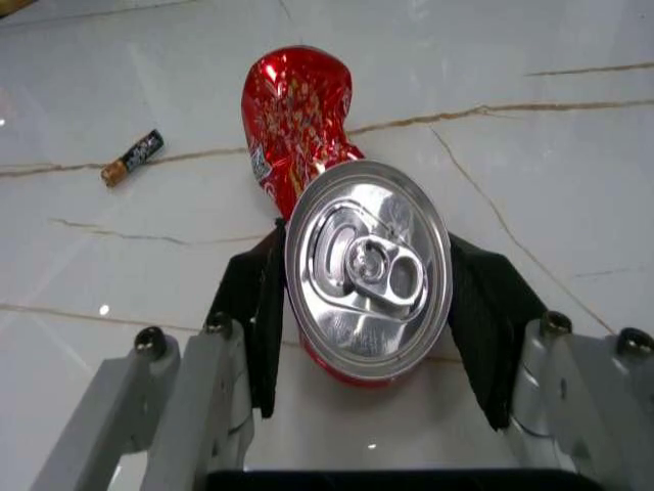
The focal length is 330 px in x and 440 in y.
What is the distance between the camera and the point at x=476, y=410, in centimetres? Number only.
10.3
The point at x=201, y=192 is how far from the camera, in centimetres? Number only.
19.8
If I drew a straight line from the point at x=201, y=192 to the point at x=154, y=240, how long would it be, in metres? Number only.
0.034
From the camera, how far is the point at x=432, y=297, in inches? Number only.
4.2
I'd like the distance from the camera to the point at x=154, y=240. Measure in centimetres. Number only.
18.2
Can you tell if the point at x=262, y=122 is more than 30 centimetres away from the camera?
No.
